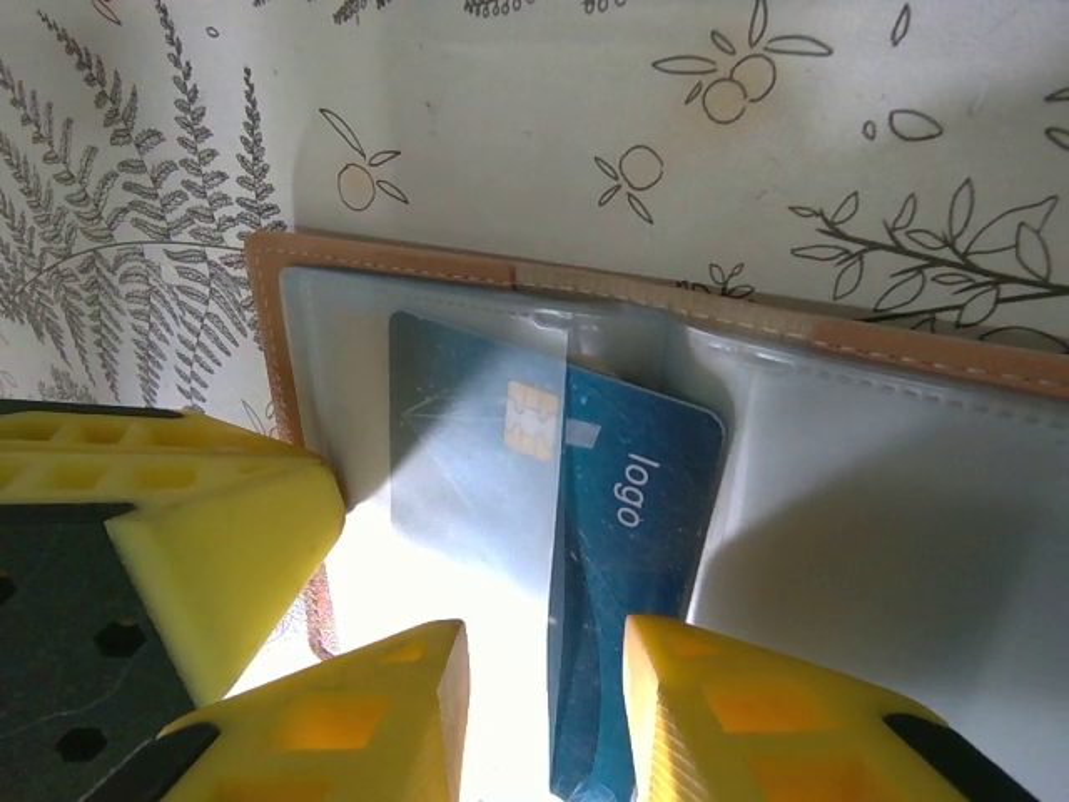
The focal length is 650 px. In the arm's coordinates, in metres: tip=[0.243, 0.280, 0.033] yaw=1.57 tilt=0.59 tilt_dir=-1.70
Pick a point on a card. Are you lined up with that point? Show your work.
Card: at (640, 463)
Where the gripper would land: (591, 600)
Error right in the image ≈ 0.007 m
Error up in the image ≈ 0.026 m
Image right, in the arm's axes = (cos(yaw), sin(yaw)) = (cos(1.57), sin(1.57)) = (0.001, 1.000)
Image up, in the arm's axes = (-sin(yaw), cos(yaw)) = (-1.000, 0.001)
Move = error right × image right + error up × image up = 0.007 × (0.001, 1.000) + 0.026 × (-1.000, 0.001) = (-0.026, 0.007) m
Goal = tip + move = (0.243, 0.280) + (-0.026, 0.007) = (0.217, 0.287) m
Distance to move = √((-0.026)² + 0.007²) = 0.027 m
Lined up (within 0.02 m)? 0.027 ≥ 0.02, so no
